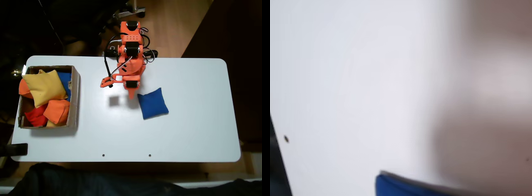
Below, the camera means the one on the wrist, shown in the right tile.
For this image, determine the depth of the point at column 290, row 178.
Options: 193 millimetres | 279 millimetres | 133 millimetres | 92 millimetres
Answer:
279 millimetres
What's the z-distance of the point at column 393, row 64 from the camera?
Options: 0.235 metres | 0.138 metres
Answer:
0.138 metres
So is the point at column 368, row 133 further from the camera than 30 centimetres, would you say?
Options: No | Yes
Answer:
No
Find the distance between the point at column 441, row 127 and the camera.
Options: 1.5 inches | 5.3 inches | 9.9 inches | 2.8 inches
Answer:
5.3 inches
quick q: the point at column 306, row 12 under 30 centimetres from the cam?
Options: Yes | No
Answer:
Yes
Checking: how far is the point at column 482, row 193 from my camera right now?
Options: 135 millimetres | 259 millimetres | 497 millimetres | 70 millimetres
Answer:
135 millimetres
